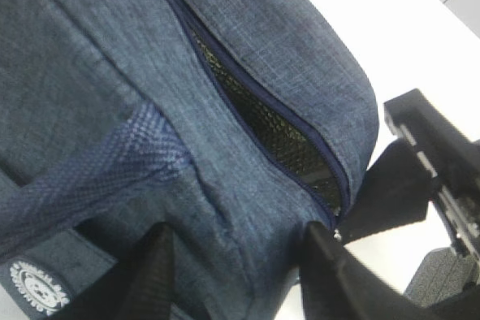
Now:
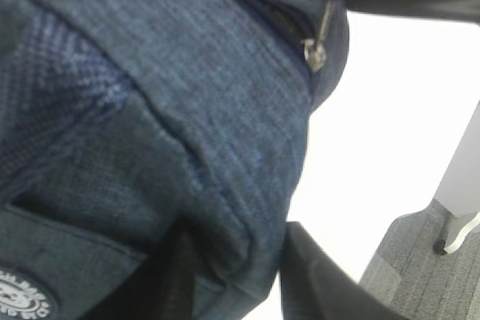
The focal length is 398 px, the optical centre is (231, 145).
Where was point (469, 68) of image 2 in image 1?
out of view
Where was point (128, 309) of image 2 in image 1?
on the gripper
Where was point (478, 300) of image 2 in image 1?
out of view
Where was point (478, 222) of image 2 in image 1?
out of view
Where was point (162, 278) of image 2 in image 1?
on the gripper
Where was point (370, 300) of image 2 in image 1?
on the gripper
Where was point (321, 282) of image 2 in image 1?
on the gripper
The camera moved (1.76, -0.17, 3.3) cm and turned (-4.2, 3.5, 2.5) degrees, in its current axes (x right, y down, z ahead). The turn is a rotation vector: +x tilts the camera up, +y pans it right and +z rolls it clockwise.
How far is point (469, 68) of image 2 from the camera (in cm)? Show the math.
Match in image 1: out of view, so can't triangulate
Depth by eye: about 56.5 cm
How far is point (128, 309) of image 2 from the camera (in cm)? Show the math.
Match in image 1: it moves with the camera, so can't triangulate
Depth by eye: about 7.4 cm
